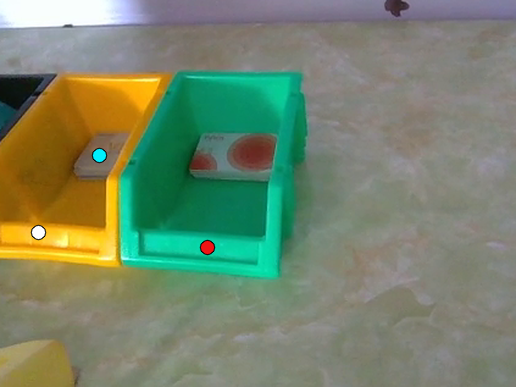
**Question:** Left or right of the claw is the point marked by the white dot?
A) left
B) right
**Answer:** A) left

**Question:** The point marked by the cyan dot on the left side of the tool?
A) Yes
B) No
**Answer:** A) Yes

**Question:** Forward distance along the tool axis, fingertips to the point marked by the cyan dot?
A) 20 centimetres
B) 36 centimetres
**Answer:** B) 36 centimetres

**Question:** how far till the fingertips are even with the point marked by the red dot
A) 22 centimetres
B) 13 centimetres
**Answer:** A) 22 centimetres

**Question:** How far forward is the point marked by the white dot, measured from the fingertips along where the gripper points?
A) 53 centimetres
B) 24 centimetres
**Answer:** B) 24 centimetres

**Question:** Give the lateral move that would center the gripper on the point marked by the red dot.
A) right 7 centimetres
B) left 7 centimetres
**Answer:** B) left 7 centimetres

